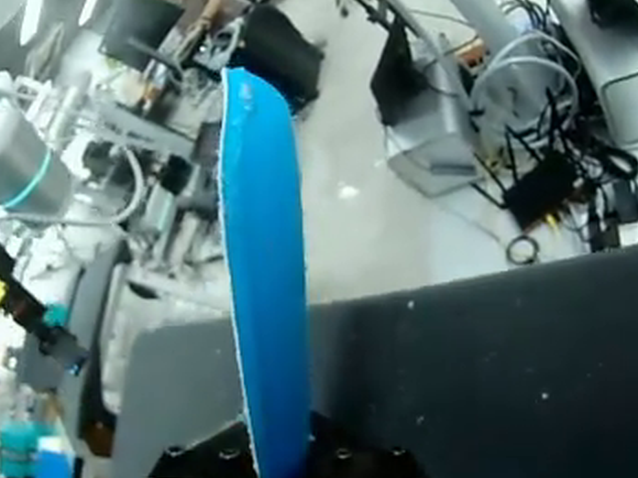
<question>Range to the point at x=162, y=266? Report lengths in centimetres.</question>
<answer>roughly 295.2 cm</answer>
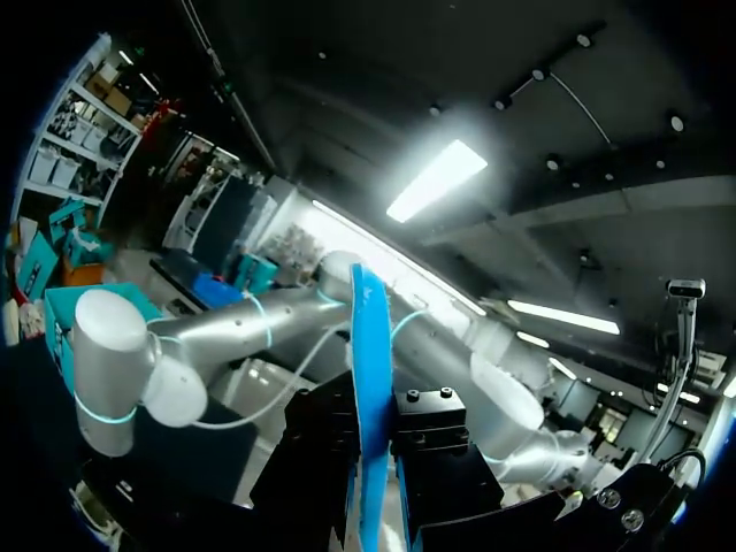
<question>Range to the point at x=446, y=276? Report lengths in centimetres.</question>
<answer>roughly 516.4 cm</answer>
